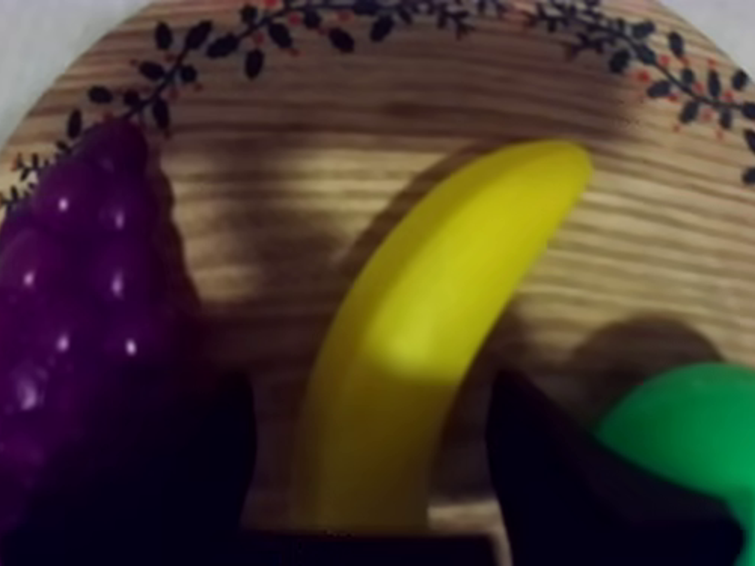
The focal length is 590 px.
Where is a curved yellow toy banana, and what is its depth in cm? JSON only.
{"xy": [430, 331], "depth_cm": 11.4}
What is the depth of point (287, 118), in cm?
13.8
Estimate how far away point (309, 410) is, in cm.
12.3
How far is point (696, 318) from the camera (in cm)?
15.1
